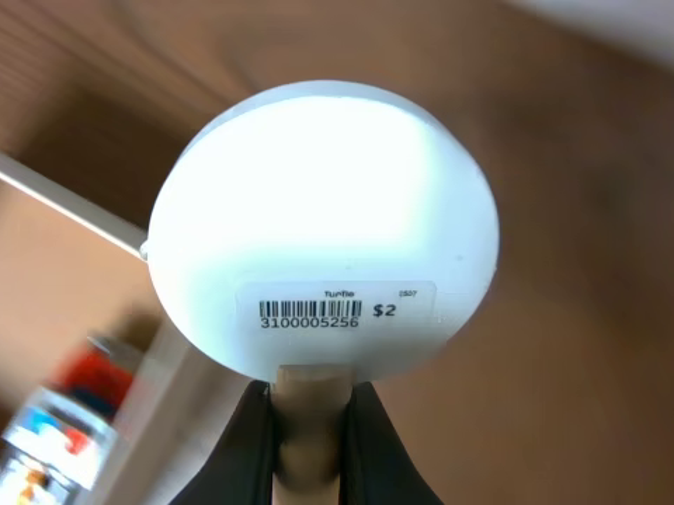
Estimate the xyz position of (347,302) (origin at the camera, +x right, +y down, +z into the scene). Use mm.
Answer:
(2, 8, 77)

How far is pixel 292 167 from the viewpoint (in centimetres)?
6.8

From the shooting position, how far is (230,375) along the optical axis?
268 millimetres

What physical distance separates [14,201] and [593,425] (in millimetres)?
371

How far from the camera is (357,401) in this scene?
7.9cm

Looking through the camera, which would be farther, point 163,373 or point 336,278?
point 163,373

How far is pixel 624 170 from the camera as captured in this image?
0.280m

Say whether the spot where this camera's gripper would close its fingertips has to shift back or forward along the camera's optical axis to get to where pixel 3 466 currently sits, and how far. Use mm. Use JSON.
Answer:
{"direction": "forward", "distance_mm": 104}

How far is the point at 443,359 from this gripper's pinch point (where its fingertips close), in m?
0.188

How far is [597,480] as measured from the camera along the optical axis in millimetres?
263

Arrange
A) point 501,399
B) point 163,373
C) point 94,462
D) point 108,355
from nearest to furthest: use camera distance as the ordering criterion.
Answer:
1. point 163,373
2. point 94,462
3. point 108,355
4. point 501,399

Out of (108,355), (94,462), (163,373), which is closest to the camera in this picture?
(163,373)

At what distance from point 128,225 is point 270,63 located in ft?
0.435

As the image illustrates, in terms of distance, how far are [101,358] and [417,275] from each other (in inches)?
8.40

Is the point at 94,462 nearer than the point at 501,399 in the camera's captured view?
Yes

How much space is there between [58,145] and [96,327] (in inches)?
4.67

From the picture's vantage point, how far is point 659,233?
0.276 m

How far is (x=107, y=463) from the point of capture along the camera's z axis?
167mm

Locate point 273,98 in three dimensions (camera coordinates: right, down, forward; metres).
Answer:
(-0.009, -0.023, 0.067)

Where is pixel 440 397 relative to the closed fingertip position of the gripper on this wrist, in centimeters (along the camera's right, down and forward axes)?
(6.5, 4.9, 17.2)

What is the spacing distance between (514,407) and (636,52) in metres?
0.227

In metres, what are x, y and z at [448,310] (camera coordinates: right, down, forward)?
(0.019, 0.010, 0.080)

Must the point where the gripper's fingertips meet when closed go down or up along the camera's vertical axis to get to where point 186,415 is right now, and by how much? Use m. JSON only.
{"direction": "down", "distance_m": 0.058}

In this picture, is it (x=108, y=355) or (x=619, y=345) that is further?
(x=619, y=345)

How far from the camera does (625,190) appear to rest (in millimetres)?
279

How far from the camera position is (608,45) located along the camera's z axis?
28.8 centimetres
